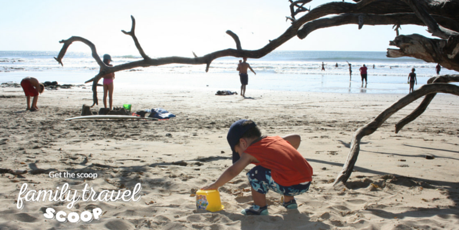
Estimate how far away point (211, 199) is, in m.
3.03
